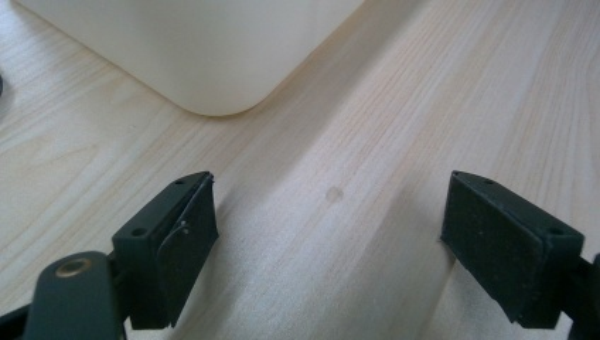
| point [476, 247] depth (from camera) | 7.0 centimeters |
| d(point [33, 227], point [418, 288]) | 12.9 centimeters |
| point [299, 143] to point [300, 148] straight line | 0.2 centimeters |
| point [33, 227] distance from lens | 10.4 centimeters |
